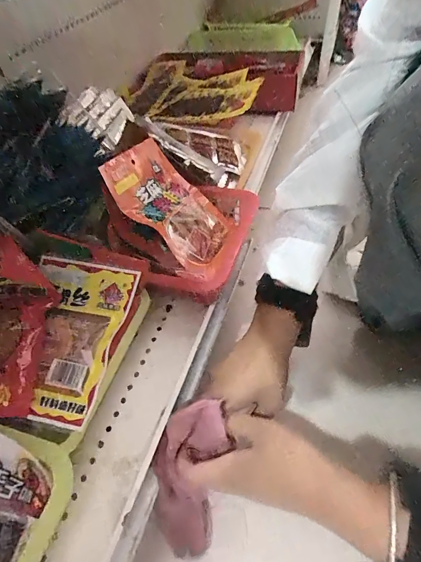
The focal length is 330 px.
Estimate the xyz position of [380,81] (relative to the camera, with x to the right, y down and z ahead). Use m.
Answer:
(0.125, -0.147, 0.246)

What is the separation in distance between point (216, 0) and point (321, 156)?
2.159ft

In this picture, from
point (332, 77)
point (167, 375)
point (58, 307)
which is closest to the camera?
point (58, 307)

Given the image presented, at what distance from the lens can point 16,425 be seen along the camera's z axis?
0.279 meters

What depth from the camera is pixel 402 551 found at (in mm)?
193

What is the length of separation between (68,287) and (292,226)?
0.236 m

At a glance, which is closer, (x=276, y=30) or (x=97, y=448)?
(x=97, y=448)

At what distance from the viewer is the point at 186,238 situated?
1.244 ft

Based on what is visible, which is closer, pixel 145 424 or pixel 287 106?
pixel 145 424

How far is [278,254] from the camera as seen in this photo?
33.9 centimetres

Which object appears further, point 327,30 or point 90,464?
point 327,30

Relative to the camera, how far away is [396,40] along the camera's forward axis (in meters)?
0.235

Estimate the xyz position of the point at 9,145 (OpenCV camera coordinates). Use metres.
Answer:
(-0.209, -0.141, 0.348)

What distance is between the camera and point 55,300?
0.337 m

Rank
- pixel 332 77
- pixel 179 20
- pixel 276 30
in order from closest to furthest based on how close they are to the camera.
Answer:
pixel 179 20
pixel 276 30
pixel 332 77

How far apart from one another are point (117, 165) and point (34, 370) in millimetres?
220

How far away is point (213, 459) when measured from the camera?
0.937 feet

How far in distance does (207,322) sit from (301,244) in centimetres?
13.9

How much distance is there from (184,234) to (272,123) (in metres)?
0.399

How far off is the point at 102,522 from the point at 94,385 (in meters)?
0.113

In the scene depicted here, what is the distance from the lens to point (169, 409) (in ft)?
1.098

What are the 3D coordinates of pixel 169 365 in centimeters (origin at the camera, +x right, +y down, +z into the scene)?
(-4.7, 9.5, 37.7)

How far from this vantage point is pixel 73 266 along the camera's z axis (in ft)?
1.142
